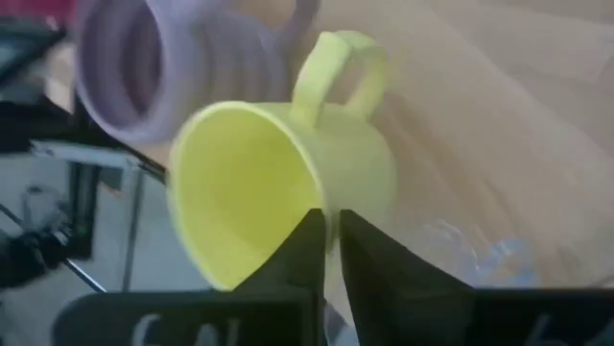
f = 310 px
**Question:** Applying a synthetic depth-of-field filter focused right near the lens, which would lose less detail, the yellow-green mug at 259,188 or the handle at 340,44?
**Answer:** the handle

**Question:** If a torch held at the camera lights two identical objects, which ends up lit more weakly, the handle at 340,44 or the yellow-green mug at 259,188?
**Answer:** the yellow-green mug

